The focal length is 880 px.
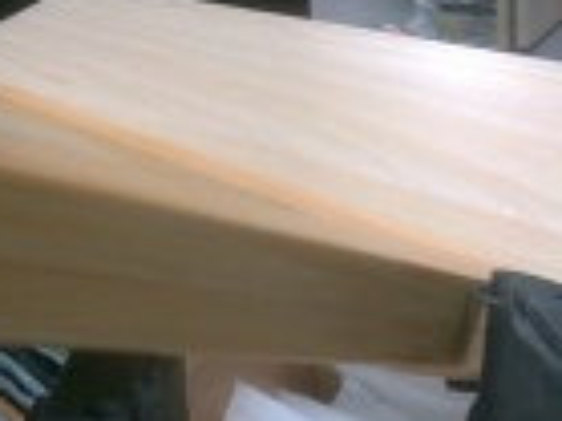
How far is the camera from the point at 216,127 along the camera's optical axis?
433mm

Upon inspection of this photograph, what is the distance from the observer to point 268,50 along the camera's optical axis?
492 millimetres

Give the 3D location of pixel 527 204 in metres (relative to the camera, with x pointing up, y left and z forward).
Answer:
(0.002, -0.095, 0.343)

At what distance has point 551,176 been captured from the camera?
35.6 cm

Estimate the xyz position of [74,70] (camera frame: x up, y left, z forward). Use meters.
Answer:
(0.080, 0.119, 0.511)

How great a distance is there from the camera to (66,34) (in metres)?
0.556

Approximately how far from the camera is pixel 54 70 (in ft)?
1.690

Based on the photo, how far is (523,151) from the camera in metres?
0.373

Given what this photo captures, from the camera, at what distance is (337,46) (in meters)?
0.481

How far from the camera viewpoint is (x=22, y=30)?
57.4 cm

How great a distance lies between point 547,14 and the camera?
173.9 cm
